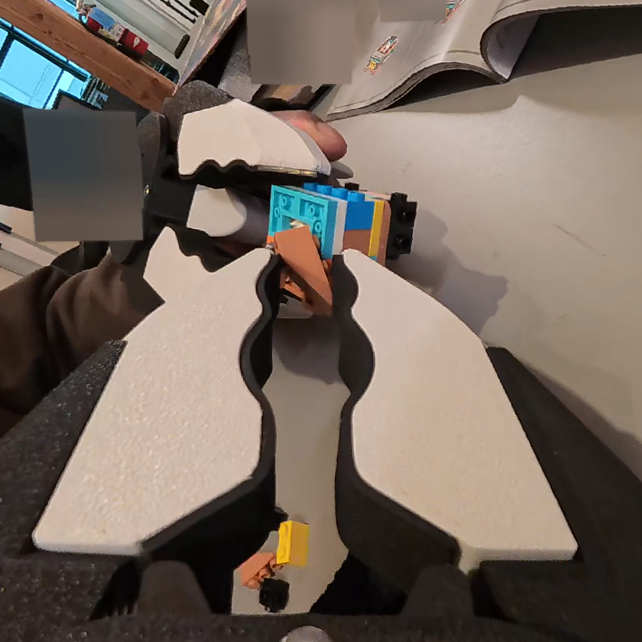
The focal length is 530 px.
| the surface at (296, 448) distance from viewpoint | 27 cm |
| the surface at (395, 370) range from camera | 9 cm |
| the surface at (576, 258) distance from viewpoint | 18 cm |
| Distance (the surface at (296, 448), the surface at (565, 254)) | 15 cm |
